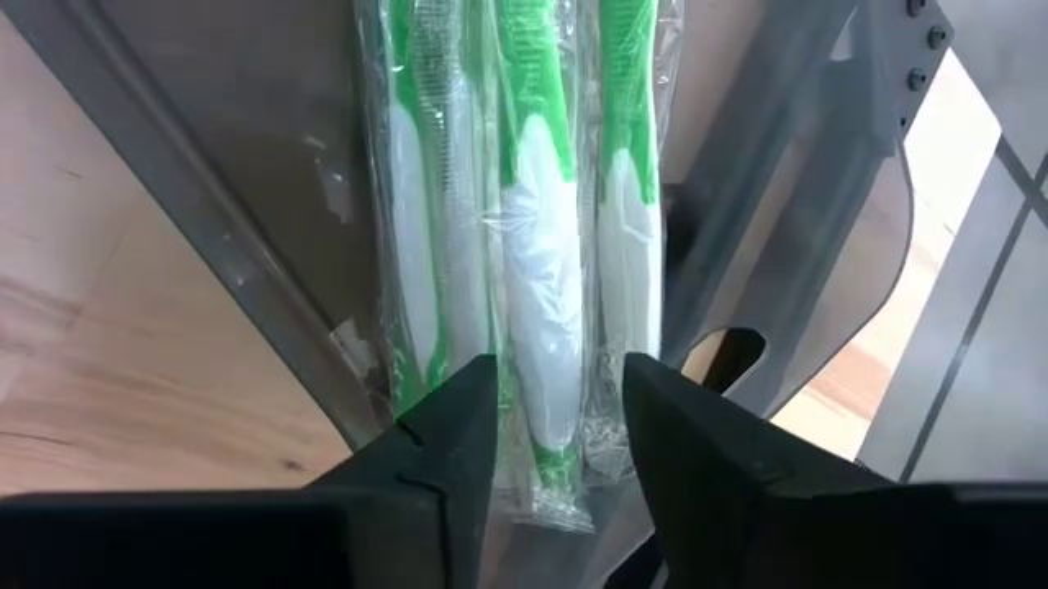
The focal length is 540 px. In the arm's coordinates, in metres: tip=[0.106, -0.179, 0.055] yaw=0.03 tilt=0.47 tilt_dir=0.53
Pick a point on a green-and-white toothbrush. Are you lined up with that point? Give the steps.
Green-and-white toothbrush: pixel (537, 280)
Where the gripper would land: (573, 381)
Gap right in the picture ~ -0.011 m
Gap up in the picture ~ 0.021 m
Picture right, in the arm's axes = (cos(yaw), sin(yaw)) = (cos(0.03), sin(0.03)) = (1.000, 0.030)
Picture up, in the arm's axes = (-sin(yaw), cos(yaw)) = (-0.030, 1.000)
Move = gap right * picture right + gap up * picture up = -0.011 * (1.000, 0.030) + 0.021 * (-0.030, 1.000) = (-0.012, 0.021) m
New position = tip + move = (0.106, -0.179) + (-0.012, 0.021) = (0.094, -0.158) m
Length of the move = sqrt((-0.012)**2 + 0.021**2) = 0.024 m
Lined up (within 0.02 m)? 0.024 >= 0.02, so no
